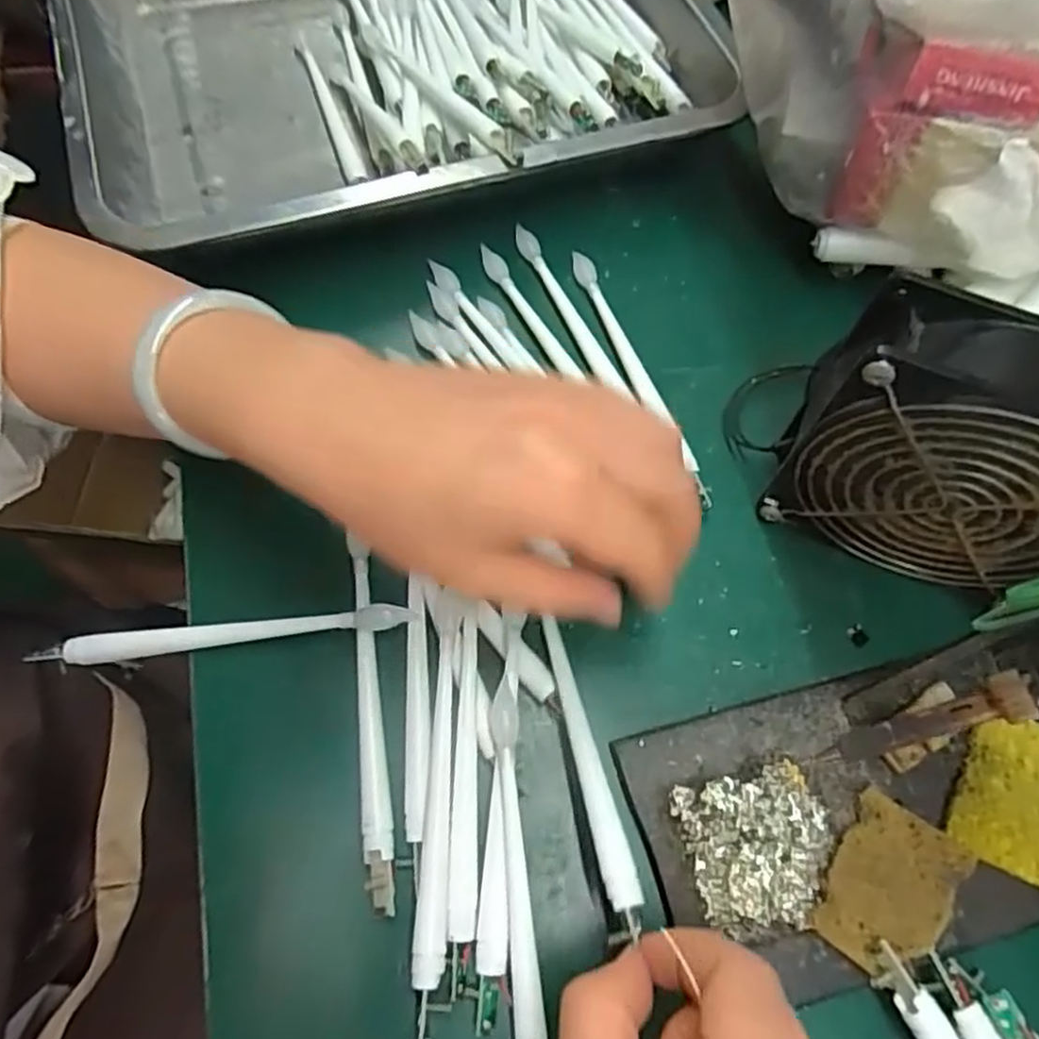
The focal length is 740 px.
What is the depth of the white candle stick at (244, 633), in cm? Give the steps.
Endpoints: (29, 658), (411, 616)
Actual size ~ 15.2 cm
Size in pixels = sqrt((411 - 29)**2 + (658 - 616)**2) = 384 px
Distance = focal length * actual size / size in pixels = 740 * 15.2 / 384 = 29.3 cm
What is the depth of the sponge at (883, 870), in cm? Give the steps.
Endpoints: (924, 820), (854, 963)
Actual size ~ 5.6 cm
Size in pixels = sqrt((924 - 854)**2 + (963 - 820)**2) = 159 px
Distance = focal length * actual size / size in pixels = 740 * 5.6 / 159 = 26.1 cm
